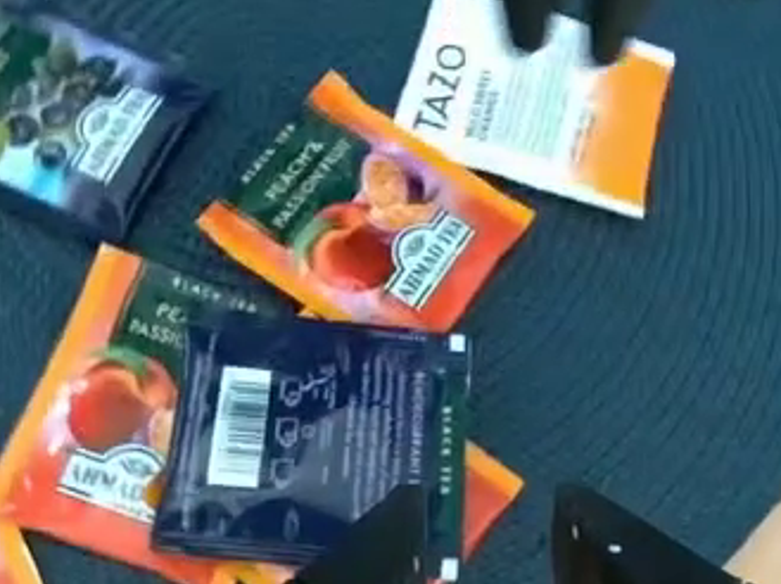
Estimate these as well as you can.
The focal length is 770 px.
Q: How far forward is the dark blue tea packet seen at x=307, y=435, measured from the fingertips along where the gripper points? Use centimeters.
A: 8.9cm
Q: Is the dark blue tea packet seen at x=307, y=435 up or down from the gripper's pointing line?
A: down
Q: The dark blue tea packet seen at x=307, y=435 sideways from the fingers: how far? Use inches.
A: 1.3in to the left
